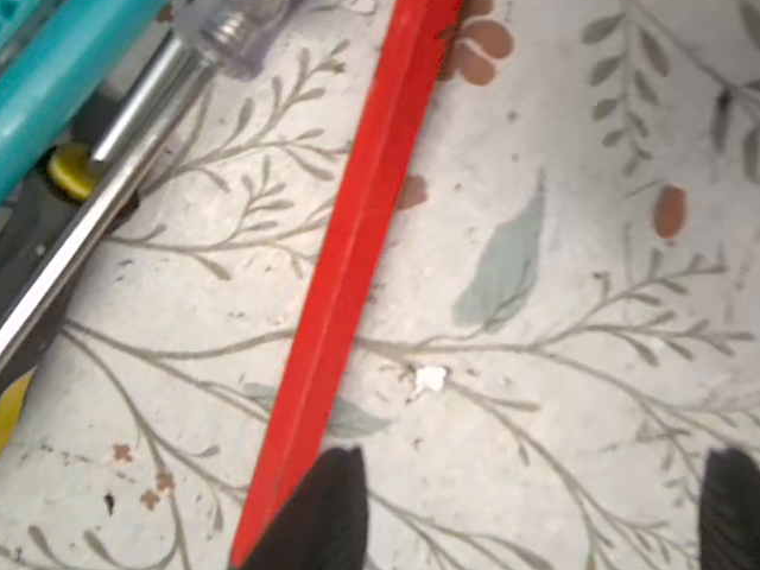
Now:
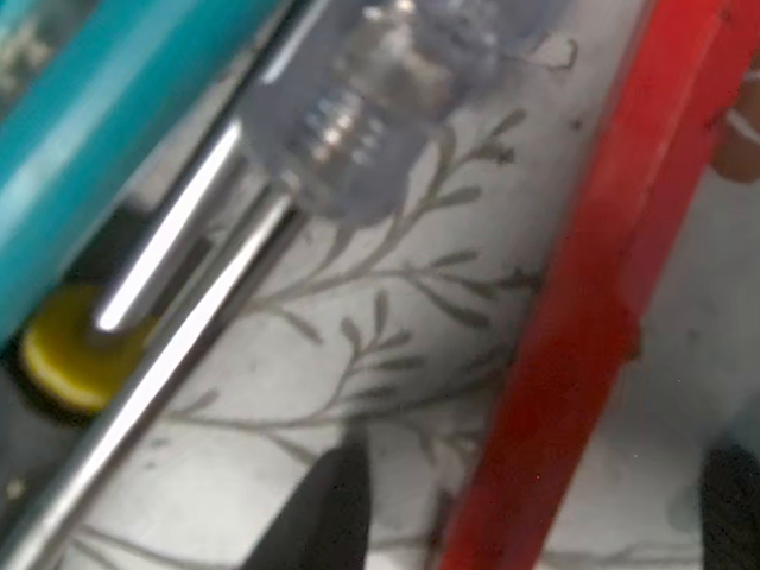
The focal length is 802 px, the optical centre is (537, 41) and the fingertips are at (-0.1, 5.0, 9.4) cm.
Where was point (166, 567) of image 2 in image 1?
[127, 354]
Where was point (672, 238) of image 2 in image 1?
[426, 108]
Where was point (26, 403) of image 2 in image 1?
[51, 192]
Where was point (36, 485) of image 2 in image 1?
[51, 245]
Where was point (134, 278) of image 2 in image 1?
[114, 133]
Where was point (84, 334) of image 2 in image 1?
[85, 162]
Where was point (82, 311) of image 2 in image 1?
[84, 153]
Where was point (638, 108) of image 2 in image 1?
[403, 33]
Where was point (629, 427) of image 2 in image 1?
[422, 251]
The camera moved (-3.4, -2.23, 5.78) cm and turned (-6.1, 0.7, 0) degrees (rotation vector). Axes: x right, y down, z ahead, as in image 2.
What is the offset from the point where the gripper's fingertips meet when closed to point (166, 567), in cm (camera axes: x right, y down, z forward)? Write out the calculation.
Match in image 1: (127, 354)
Lens distortion: small
Without the rotation = (127, 354) rotated by (6.1, -0.7, 0) degrees = (129, 261)
Parallax in y = 261 - 567 = -306 px
Pixels from centre = 261 - 41 = 220 px
Depth = (focal length × move down - pixels from centre × move ahead) / parallax = (802 × (-2.23) - 220 × 5.78) / (-306) = (-1788.46 - 1271.6) / (-306) = -3060.06 / (-306) = 10.0 cm
Right of the camera ≈ -4.6 cm
Down from the camera ≈ 6.2 cm
From the fingertips = (right, down, depth) - fingertips = (-4.6, 6.2, 10.0) - (-0.1, 5.0, 9.4) = (-4.5, 1.2, 0.6) cm
Between the fingers? maybe
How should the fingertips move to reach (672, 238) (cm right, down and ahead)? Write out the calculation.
Match in image 1: (426, 108)
Lens distortion: small
Without the rotation = (426, 108) rotated by (6.1, -0.7, 0) degrees = (416, 22)
Parallax in x = 416 - 672 = -256 px
Pixels from centre = 416 - 537 = -121 px
Depth = (focal length × move right - pixels from centre × move ahead) / parallax = (802 × (-3.4) - (-121) × 5.78) / (-256) = (-2726.8 - (-699.38)) / (-256) = -2027.42 / (-256) = 7.9 cm
Right of the camera ≈ 1.3 cm
Down from the camera ≈ 1.8 cm
From the fingertips = (right, down, depth) - fingertips = (1.3, 1.8, 7.9) - (-0.1, 5.0, 9.4) = (1.4, -3.2, -1.5) cm
Between the fingers? no
